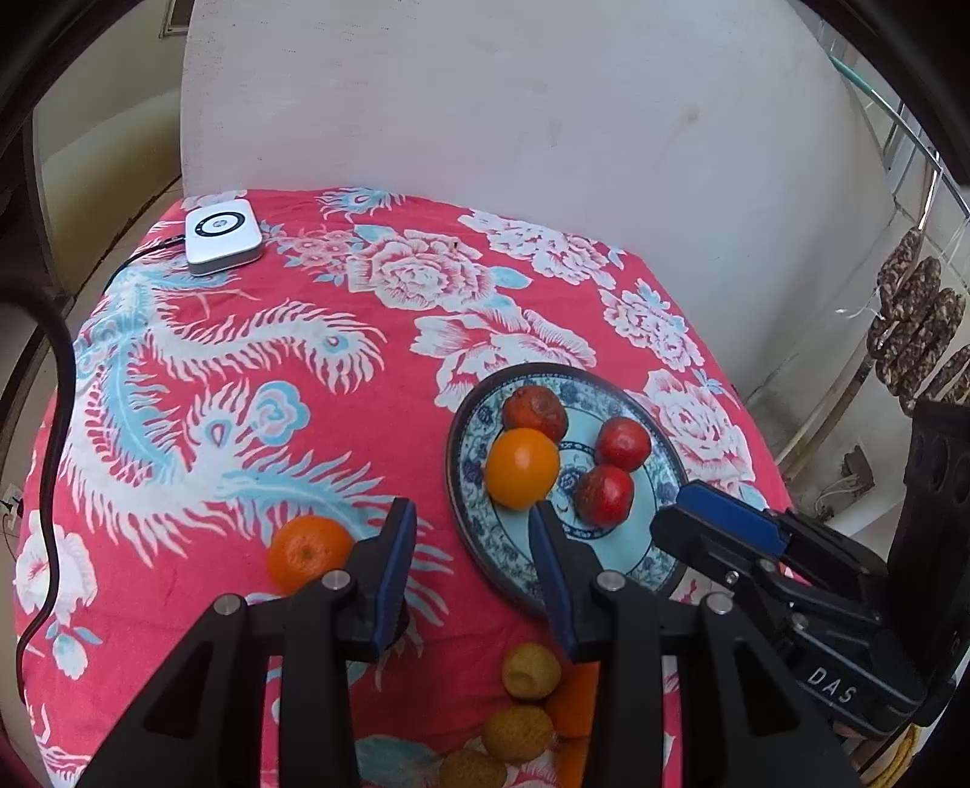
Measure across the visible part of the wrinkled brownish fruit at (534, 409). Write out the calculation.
Real size ≈ 3.2 cm
Edge pixels: (504, 402), (568, 418)
Size in the image = √((568 - 504)² + (418 - 402)²) = 66 px
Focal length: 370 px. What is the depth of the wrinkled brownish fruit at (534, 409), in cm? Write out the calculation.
Distance from the camera = focal length · real size / size in the image = 370 · 3.2 / 66 = 17.9 cm
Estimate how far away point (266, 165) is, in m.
0.254
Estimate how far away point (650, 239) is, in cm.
41.7
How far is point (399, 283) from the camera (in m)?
0.243
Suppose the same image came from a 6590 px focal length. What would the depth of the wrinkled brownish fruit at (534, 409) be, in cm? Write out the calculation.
Distance from the camera = focal length · real size / size in the image = 6590 · 3.2 / 66 = 319.5 cm
